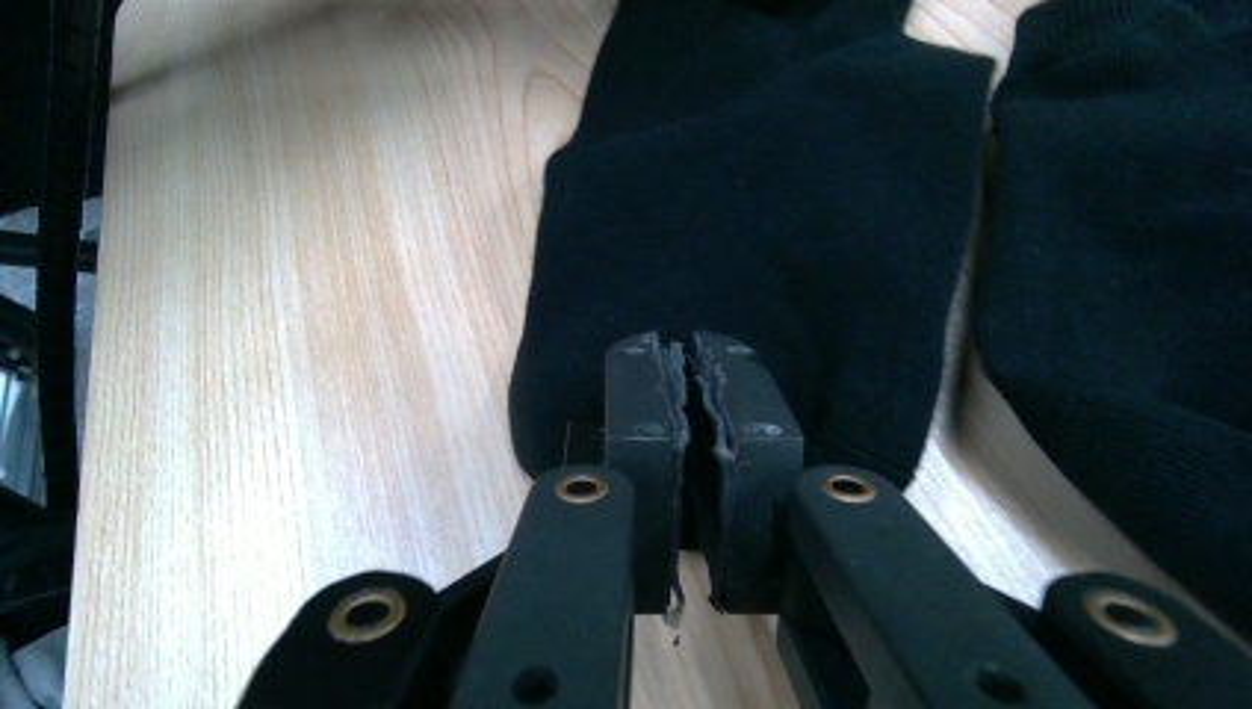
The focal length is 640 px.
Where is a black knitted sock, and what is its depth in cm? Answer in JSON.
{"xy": [763, 172], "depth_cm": 11.7}
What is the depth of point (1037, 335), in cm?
9.2
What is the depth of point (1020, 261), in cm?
9.8
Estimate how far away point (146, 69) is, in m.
0.21
